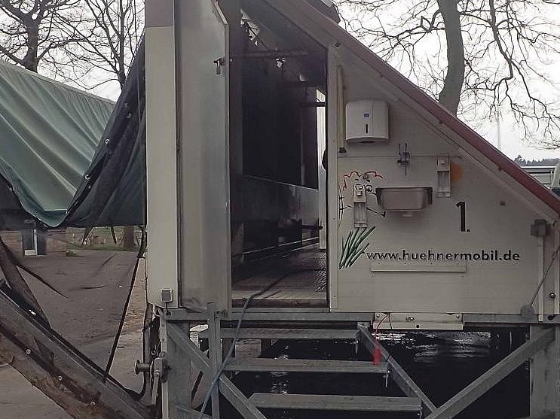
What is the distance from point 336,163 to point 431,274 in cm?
85

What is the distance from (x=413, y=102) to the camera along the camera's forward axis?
4.53m

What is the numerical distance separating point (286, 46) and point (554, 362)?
3.77m

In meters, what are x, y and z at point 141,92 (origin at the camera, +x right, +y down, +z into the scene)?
(-0.89, -0.75, 5.20)

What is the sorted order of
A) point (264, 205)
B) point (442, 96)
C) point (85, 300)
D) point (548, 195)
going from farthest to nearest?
point (442, 96) > point (264, 205) > point (85, 300) > point (548, 195)

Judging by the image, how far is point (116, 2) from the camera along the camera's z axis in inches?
1053

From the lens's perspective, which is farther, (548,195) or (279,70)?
(279,70)

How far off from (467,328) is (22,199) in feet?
9.27

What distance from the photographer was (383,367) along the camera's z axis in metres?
4.60

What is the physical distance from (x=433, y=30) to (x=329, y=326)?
17.2 metres

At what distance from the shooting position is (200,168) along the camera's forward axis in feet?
16.1

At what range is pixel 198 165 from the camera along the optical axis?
492 cm

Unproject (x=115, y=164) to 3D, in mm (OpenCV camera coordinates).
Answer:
(-1079, -297, 5358)

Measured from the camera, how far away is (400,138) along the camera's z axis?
4871 millimetres

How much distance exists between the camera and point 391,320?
15.9 ft

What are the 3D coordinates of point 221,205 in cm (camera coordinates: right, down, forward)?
(-35, -2, 492)

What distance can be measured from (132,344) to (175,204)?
20.5ft

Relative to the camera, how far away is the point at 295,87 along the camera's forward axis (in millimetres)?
8771

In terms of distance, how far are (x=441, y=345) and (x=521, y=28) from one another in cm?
1334

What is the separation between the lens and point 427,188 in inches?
190

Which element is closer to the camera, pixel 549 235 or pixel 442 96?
pixel 549 235

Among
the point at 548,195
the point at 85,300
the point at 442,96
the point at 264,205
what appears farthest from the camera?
the point at 442,96

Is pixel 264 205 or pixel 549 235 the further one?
pixel 264 205
